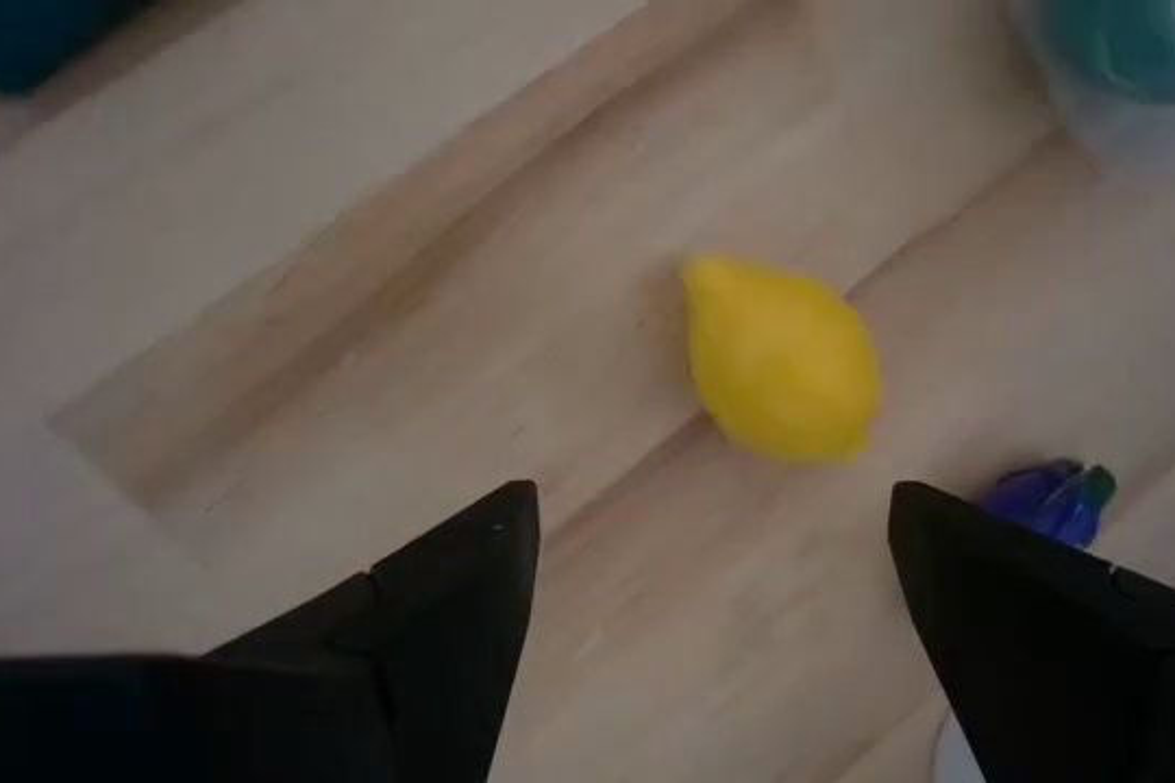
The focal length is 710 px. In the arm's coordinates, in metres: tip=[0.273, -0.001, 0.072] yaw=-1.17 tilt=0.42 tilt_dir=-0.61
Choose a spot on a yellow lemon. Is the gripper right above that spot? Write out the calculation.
Yellow lemon: pixel (780, 359)
Going straight down, the gripper lands at: (579, 431)
Offset right in the picture ~ 0.039 m
Offset up in the picture ~ 0.021 m
Picture right, in the arm's axes = (cos(yaw), sin(yaw)) = (cos(-1.17), sin(-1.17)) = (0.390, -0.921)
Picture up, in the arm's axes = (-sin(yaw), cos(yaw)) = (0.921, 0.390)
Move = offset right * picture right + offset up * picture up = 0.039 * (0.390, -0.921) + 0.021 * (0.921, 0.390) = (0.035, -0.028) m
New position = tip + move = (0.273, -0.001) + (0.035, -0.028) = (0.308, -0.029) m
Length of the move = sqrt(0.035**2 + (-0.028)**2) = 0.045 m
Lined up (within 0.02 m)? 0.045 >= 0.02, so no
